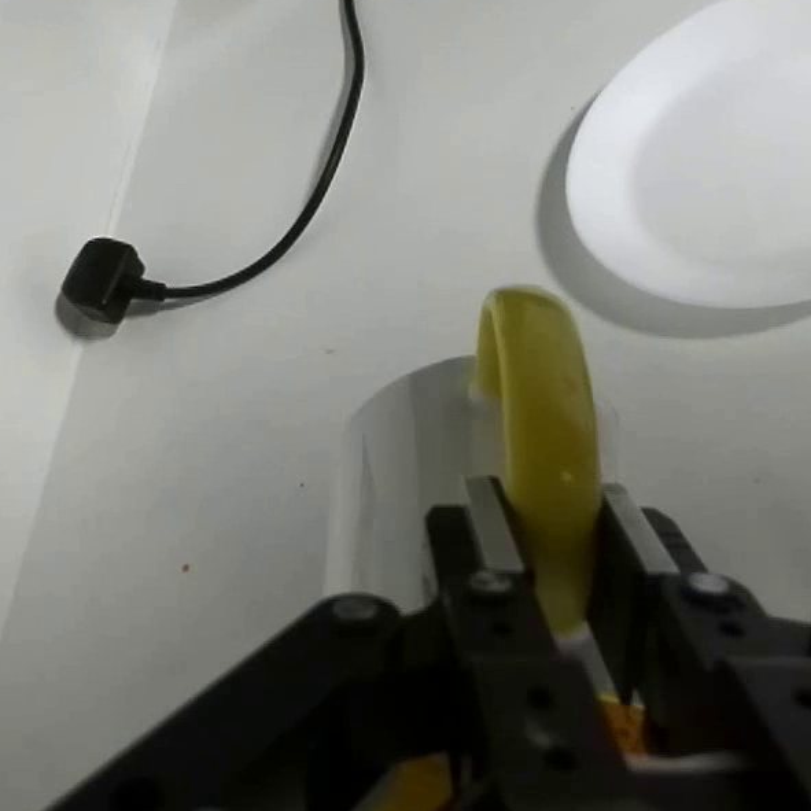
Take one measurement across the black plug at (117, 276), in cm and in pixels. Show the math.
Physical span ≈ 5.0 cm
Endpoints: (78, 309), (139, 259)
Apparent span = sqrt((139 - 78)^2 + (309 - 259)^2) = 79 px
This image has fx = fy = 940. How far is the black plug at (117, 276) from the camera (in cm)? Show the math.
Depth = focal length * physical span / apparent span = 940 * 5.0 / 79 = 59.5 cm
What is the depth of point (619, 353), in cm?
42.7
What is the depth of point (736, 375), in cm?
39.4
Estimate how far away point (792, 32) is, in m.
0.454
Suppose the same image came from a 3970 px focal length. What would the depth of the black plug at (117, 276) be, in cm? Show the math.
Depth = focal length * physical span / apparent span = 3970 * 5.0 / 79 = 251.3 cm
